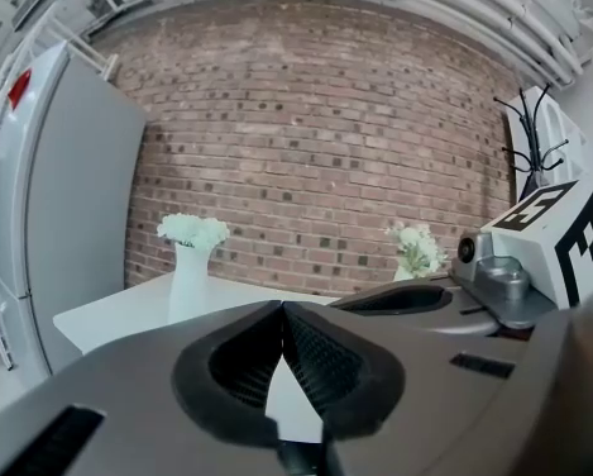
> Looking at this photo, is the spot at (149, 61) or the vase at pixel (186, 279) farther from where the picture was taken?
The spot at (149, 61), I'd say.
